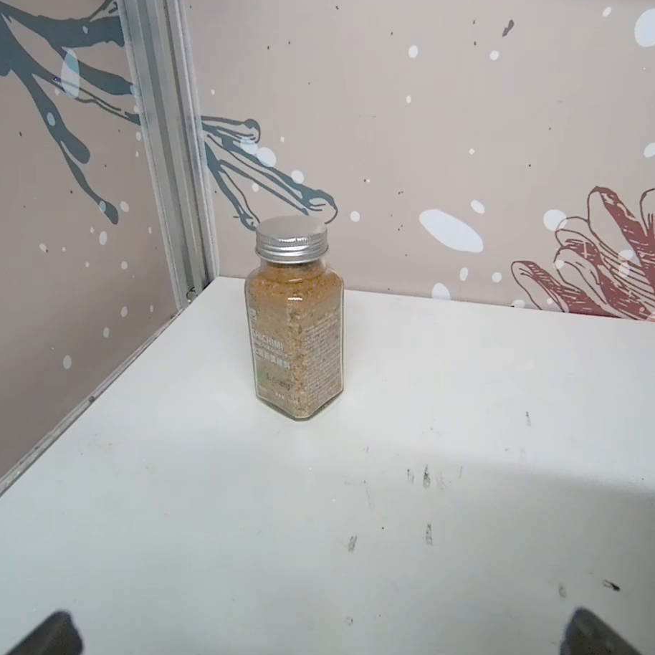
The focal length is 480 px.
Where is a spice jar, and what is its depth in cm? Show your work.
Position in the image: (294, 330)
Edges: (247, 316), (343, 316)
Size in pixels = 343 - 247 = 96 px
True size: about 6.0 cm
Distance = focal length * true size / size in pixels = 480 * 6.0 / 96 = 30.0 cm
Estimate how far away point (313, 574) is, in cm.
23.5
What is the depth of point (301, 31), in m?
0.420
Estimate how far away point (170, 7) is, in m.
0.425
